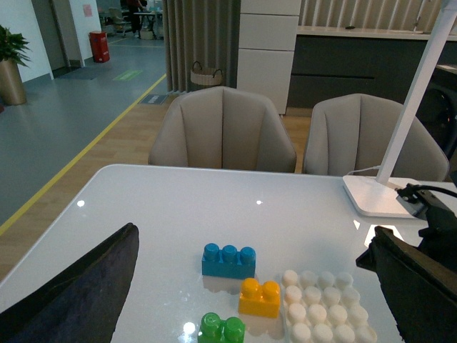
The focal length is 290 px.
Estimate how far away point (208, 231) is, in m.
0.63
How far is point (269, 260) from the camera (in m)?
0.56
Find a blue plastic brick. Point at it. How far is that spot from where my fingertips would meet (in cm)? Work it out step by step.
Where the fingertips would meet: at (252, 235), depth ≈ 10.2 cm
Blue plastic brick: at (226, 262), depth ≈ 49.6 cm
Forward = object depth - fingertip depth = 49.6 - 10.2 = 39.4 cm
Right of the fingertips ≈ -1.2 cm
Down from the fingertips ≈ 13.1 cm
Straight-line distance = √(forward² + right² + down²) = √(39.4² + (-1.2)² + 13.1²) = 41.5 cm
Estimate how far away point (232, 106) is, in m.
0.94
